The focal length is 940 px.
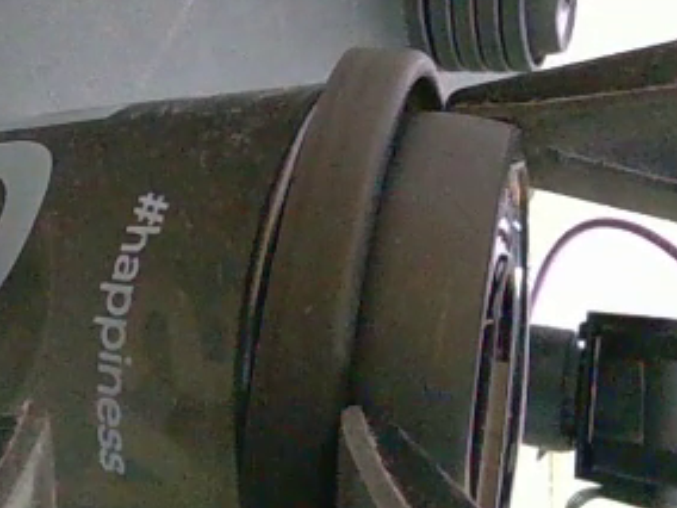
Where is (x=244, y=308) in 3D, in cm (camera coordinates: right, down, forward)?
(-1.0, 0.6, 10.4)

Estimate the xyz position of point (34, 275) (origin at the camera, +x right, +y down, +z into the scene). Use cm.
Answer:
(-3.9, 0.3, 11.8)

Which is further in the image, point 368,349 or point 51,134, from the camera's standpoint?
point 51,134

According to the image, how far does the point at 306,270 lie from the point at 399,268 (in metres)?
0.010

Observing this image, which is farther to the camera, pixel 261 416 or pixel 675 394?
pixel 675 394

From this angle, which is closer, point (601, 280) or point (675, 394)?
point (675, 394)

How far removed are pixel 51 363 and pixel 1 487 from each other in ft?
0.136

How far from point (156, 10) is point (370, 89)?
0.144 metres

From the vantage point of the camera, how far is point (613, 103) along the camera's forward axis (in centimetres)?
13.1

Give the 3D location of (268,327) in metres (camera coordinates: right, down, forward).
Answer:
(-0.008, 0.008, 0.102)

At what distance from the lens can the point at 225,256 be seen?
0.107 m

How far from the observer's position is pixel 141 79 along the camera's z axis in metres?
0.237

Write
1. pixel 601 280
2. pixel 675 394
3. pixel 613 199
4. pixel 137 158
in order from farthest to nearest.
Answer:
pixel 601 280
pixel 675 394
pixel 613 199
pixel 137 158

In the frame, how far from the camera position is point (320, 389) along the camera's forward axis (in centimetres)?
10.0

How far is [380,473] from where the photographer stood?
0.081 meters

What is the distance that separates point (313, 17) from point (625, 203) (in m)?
0.204

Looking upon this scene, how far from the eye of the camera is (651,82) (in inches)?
5.07

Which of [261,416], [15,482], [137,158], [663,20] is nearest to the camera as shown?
[15,482]

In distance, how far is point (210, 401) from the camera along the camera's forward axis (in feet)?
0.341

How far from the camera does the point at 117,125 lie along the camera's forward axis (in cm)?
13.1

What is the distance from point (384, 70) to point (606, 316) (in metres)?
0.404

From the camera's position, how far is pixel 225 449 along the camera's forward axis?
0.104 metres

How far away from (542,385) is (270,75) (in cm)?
25.1
